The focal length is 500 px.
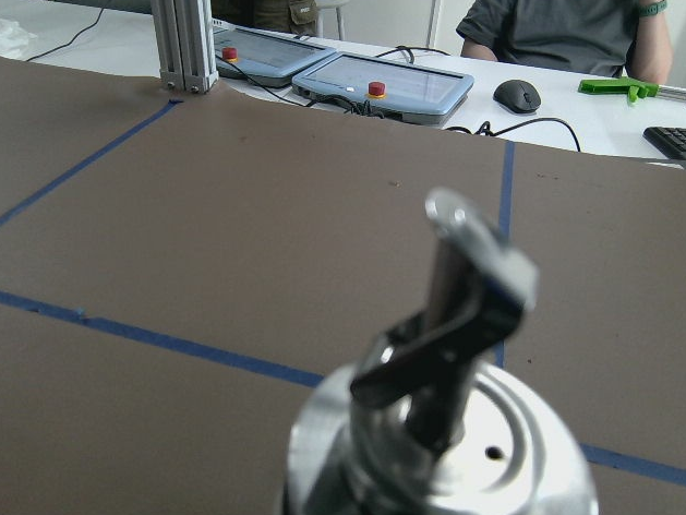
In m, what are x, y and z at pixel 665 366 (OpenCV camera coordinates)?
(0.211, 0.071, 0.328)

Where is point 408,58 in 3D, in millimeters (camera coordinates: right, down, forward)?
(145, -443, 1120)

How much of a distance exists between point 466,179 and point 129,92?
17.17 inches

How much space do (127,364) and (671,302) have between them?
0.386m

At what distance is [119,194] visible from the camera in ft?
1.476

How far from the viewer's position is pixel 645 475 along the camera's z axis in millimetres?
266

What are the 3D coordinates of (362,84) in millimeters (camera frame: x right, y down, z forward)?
(36, -314, 916)

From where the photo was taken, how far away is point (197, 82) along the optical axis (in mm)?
620

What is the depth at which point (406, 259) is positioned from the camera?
40.2 centimetres

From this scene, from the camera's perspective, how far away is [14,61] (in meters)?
0.706

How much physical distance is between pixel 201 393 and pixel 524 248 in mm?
282

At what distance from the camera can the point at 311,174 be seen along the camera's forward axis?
0.502m

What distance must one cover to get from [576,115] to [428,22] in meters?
1.547

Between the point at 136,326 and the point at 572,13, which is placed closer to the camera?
the point at 136,326

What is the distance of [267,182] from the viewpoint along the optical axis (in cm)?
48.4

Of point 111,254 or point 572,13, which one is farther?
point 572,13

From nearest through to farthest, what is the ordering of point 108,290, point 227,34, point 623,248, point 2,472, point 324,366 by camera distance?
point 2,472
point 324,366
point 108,290
point 623,248
point 227,34

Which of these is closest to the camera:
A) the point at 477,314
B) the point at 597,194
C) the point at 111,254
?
the point at 477,314

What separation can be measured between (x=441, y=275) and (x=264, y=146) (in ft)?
1.412

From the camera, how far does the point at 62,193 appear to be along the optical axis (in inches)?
17.54

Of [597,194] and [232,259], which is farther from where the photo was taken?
[597,194]

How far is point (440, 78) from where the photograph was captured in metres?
0.970

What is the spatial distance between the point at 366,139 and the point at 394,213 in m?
0.153
